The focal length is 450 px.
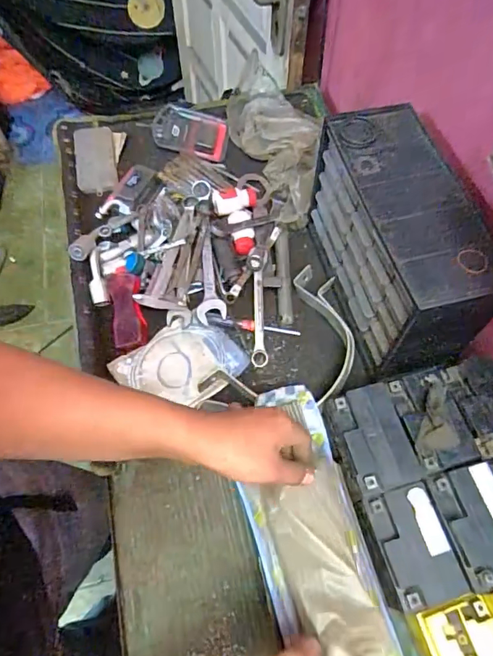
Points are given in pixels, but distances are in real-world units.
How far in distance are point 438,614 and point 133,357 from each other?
1.513ft

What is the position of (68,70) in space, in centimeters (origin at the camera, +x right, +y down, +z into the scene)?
(-71.0, -102.7, 178.9)

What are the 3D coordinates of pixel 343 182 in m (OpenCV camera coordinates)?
(0.121, -0.182, 0.557)

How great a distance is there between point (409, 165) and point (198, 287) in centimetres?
33.8

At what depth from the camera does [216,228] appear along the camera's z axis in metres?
0.680

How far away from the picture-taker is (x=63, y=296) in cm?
155.9

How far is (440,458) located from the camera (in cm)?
48.4

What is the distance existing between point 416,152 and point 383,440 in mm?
347

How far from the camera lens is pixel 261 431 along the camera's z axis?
1.323ft

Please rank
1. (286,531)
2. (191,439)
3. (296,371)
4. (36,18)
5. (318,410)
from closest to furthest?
(191,439)
(286,531)
(318,410)
(296,371)
(36,18)

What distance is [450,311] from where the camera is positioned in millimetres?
522

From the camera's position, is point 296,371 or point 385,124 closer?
point 385,124

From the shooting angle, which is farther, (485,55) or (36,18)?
(36,18)

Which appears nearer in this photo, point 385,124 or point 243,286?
point 385,124

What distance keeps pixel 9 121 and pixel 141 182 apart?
144.5cm

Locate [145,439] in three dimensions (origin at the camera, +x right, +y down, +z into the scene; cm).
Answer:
(-8.2, 9.0, 37.3)

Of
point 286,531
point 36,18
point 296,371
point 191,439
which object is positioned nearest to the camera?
point 191,439

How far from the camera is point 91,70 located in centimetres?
178.4

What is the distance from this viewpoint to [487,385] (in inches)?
20.39

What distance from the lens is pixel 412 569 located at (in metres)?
0.464

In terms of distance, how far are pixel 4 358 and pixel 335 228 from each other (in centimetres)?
44.9

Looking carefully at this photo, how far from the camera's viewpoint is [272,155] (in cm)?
77.8

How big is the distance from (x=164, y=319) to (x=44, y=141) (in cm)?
146.2
